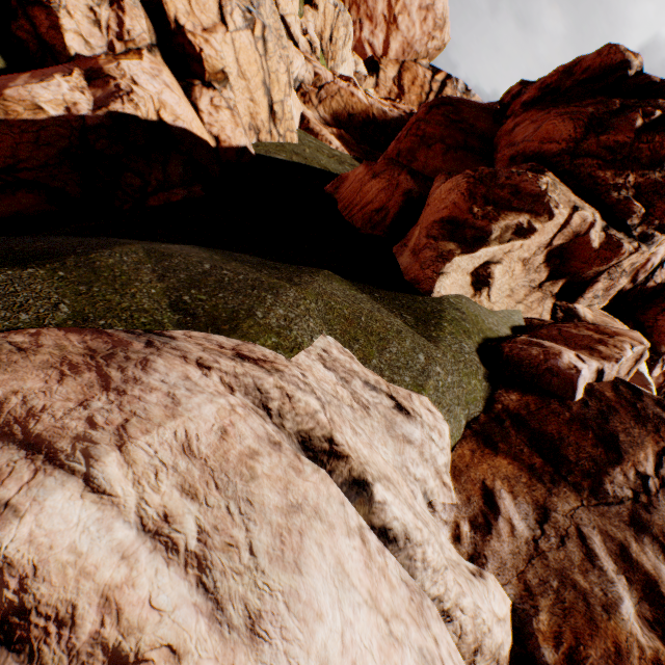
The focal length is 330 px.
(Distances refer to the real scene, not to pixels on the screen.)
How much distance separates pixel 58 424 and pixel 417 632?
2083mm

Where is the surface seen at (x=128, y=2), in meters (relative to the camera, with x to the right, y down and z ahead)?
(-9.35, -15.12, 15.23)

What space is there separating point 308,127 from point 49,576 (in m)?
32.5

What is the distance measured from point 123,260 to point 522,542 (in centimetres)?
585

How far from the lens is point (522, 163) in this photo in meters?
8.70

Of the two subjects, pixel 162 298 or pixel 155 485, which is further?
pixel 162 298

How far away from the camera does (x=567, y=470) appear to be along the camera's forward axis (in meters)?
4.17

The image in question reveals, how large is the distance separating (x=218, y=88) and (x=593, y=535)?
75.2ft

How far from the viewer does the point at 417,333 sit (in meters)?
5.12

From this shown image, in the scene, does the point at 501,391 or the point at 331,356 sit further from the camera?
the point at 501,391

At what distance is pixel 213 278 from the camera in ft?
15.0

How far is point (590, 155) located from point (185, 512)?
1032 centimetres

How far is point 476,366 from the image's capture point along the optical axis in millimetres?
4957

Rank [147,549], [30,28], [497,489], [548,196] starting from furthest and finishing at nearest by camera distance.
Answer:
[30,28] → [548,196] → [497,489] → [147,549]

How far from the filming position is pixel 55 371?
214cm

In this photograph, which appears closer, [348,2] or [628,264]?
[628,264]

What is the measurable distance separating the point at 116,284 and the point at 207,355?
1.92 metres

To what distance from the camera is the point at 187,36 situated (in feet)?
53.8

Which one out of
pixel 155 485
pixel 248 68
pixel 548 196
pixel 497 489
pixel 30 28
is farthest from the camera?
pixel 248 68

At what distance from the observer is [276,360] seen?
310 centimetres

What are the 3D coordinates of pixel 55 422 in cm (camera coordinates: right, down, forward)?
(-144, 47, 173)

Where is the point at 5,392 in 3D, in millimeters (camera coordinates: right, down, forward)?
(-1838, 336, 1870)

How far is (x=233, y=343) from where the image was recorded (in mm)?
3383
